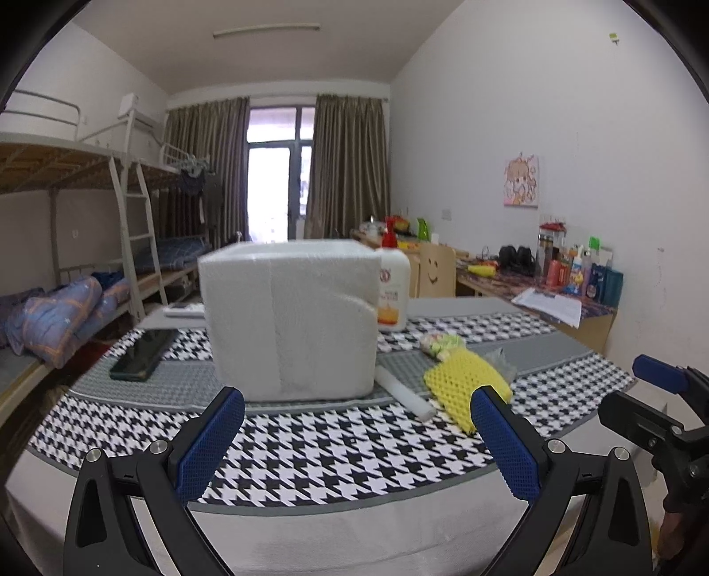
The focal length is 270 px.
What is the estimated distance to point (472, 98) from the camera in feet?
4.862

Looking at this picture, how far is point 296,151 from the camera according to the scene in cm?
340.5

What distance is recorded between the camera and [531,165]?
1.136 metres

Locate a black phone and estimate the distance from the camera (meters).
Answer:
[144,355], 0.328 meters

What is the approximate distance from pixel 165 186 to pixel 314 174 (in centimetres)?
206.5

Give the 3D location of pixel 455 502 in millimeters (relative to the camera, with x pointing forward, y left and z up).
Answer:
(169, -80, -157)

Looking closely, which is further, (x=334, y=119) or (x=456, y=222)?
(x=334, y=119)

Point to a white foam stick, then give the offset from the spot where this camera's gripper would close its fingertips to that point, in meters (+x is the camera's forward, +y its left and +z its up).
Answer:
(406, 395), offset (0.172, -0.058, -0.066)

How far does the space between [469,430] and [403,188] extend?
10.967 feet

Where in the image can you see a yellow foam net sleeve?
(465, 383)

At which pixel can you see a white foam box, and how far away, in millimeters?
(290, 319), 258 millimeters

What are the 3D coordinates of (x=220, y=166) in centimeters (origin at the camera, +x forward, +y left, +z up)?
(307.0, 188.8, 197.0)

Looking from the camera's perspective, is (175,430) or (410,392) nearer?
(175,430)

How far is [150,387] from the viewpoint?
0.276 m

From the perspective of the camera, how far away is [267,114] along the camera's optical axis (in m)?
3.126

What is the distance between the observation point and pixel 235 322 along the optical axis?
9.81 inches

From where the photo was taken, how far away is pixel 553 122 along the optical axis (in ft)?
2.894

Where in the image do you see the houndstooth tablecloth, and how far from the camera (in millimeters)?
[310, 448], 231 millimeters

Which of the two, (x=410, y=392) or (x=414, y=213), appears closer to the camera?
(x=410, y=392)

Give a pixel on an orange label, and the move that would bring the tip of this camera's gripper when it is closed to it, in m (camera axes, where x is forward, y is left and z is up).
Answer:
(392, 290), offset (0.332, -0.062, 0.065)

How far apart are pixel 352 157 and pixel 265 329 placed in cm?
381.4

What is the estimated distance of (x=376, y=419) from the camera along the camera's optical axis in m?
0.274

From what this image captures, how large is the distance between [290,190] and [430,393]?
3869mm
